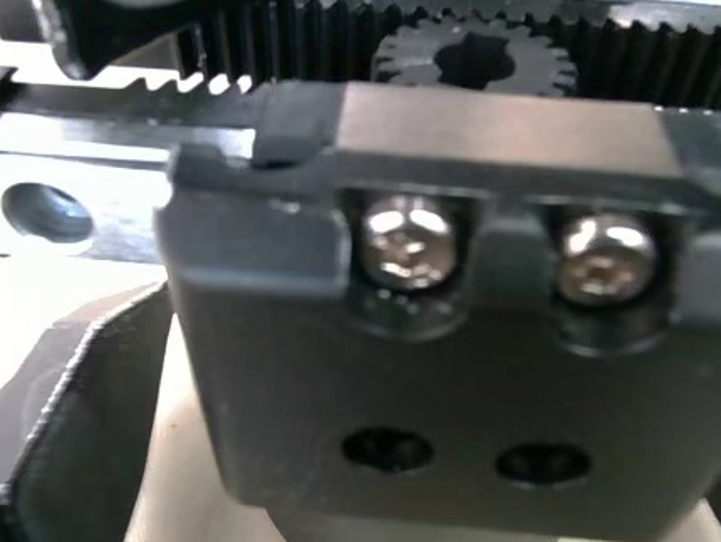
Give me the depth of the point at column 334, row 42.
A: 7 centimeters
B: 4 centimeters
A
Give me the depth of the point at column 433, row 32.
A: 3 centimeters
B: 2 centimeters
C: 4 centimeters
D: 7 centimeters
D
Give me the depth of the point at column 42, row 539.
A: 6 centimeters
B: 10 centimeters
A
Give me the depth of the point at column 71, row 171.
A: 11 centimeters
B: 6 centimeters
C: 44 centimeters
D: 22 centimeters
B
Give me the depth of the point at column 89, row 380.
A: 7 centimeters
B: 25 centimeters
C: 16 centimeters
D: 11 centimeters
A
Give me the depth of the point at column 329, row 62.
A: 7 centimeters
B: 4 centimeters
A
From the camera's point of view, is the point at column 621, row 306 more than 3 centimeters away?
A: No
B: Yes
B
